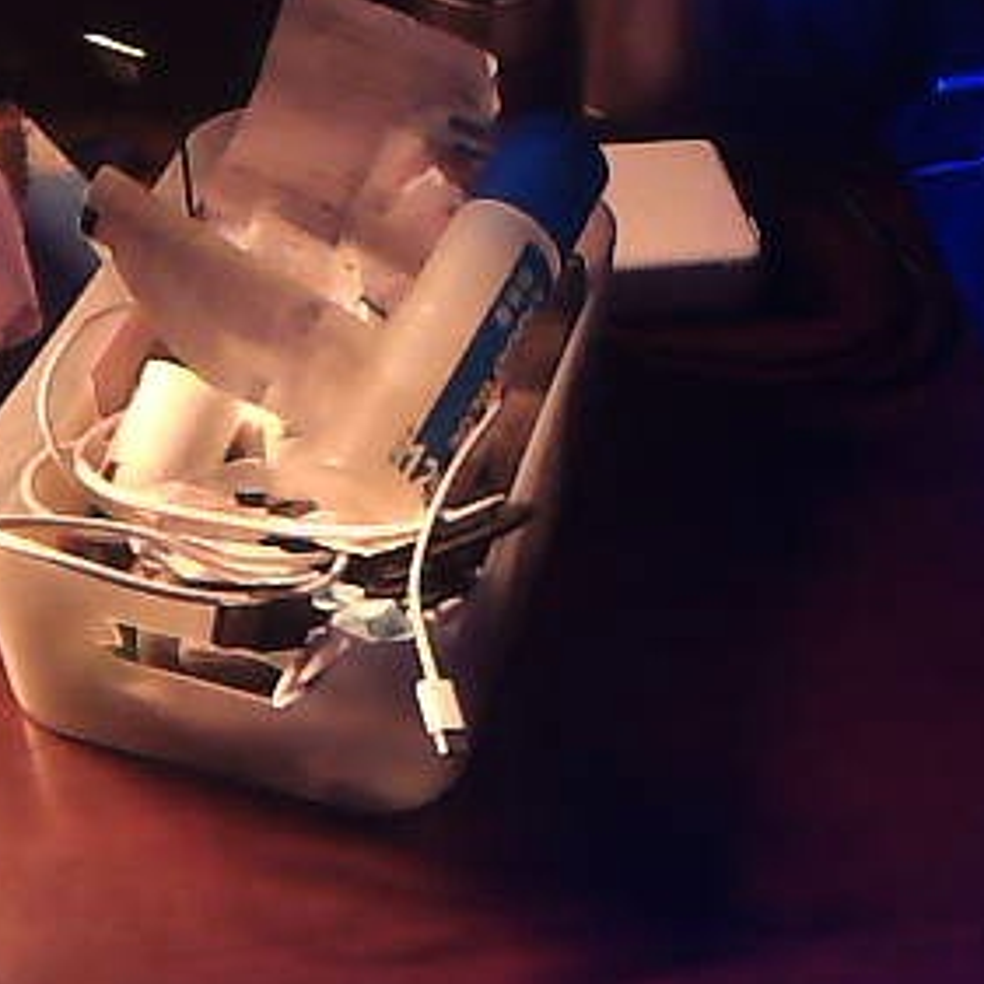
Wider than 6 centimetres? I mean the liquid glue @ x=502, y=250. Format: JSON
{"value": false}
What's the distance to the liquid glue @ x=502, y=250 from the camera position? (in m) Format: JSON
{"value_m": 0.505}
